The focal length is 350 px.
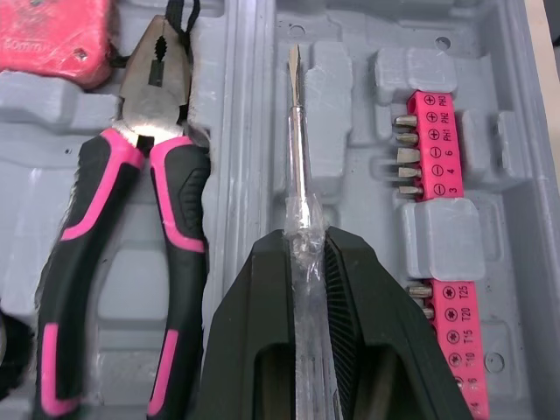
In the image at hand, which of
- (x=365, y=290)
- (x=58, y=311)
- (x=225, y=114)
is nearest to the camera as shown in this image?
(x=365, y=290)

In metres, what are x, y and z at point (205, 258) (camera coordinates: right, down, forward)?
(-0.026, 0.017, 0.121)

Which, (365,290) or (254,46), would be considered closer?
(365,290)

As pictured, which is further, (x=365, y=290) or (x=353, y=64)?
(x=353, y=64)

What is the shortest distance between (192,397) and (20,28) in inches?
5.97

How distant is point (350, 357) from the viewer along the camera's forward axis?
0.064 m

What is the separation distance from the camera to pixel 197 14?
140mm

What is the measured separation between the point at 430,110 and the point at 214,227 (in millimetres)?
98

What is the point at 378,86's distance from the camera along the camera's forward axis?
0.141 meters

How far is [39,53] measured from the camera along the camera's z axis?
0.131 meters

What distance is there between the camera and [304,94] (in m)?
0.138

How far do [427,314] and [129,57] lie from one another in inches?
5.92

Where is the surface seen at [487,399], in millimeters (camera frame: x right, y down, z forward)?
(76, 69, 124)

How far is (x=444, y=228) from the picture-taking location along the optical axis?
12.5 cm

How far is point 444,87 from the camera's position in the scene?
0.140m

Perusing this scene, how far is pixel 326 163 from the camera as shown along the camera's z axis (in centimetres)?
13.1

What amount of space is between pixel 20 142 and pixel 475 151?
0.177m
